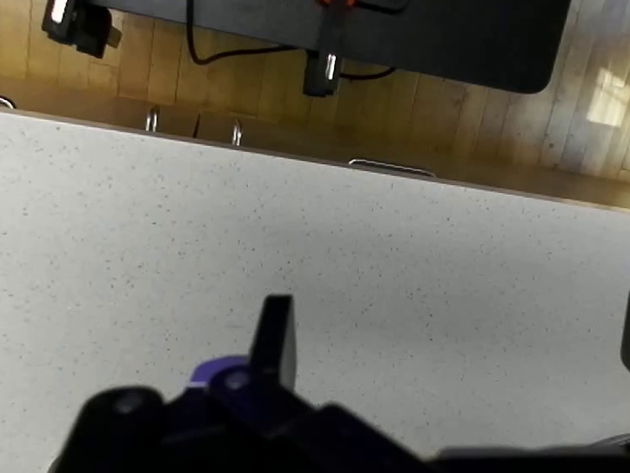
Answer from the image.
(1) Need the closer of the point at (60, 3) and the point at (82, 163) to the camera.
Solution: The point at (60, 3)
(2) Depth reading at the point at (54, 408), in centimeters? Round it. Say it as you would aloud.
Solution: Fifty-six centimetres
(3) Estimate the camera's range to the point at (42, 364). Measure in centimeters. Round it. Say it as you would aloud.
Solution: Fifty-five centimetres
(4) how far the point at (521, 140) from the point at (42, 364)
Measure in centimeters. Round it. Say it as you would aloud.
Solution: One hundred twenty-four centimetres
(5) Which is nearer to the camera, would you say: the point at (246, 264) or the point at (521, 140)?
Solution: The point at (246, 264)
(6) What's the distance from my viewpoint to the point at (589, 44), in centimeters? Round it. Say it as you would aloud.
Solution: One hundred forty-four centimetres
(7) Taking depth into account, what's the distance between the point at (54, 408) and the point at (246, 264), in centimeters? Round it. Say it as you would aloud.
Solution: Twenty-two centimetres
